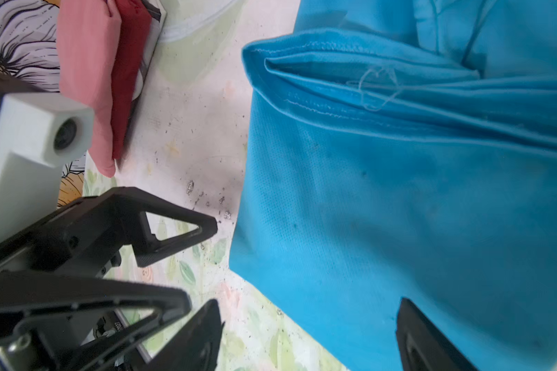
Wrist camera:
To get to the fabric at pixel (x=448, y=167), does the cloth at pixel (x=89, y=17) need to travel up or down in the frame? Answer in JSON.

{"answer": "down"}

Which side of the image would the fabric at pixel (x=448, y=167) move toward on its way to the cloth at pixel (x=89, y=17), the left or the right? Answer in JSON.

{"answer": "left"}

Does moving the cloth at pixel (x=89, y=17) to where the fabric at pixel (x=448, y=167) is mean moving it farther from the camera or closer to the camera? Answer in JSON.

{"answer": "closer"}

